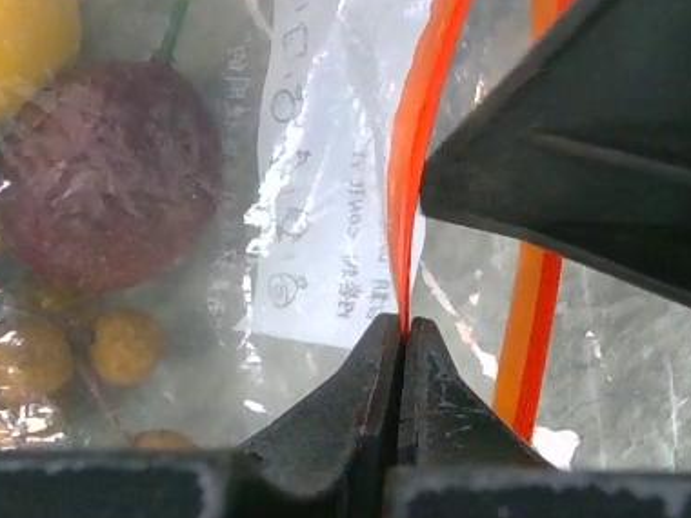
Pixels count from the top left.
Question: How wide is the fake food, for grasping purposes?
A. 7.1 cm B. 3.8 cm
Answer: A

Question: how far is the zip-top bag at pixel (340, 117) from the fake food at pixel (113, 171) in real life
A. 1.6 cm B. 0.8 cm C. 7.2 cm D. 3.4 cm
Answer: C

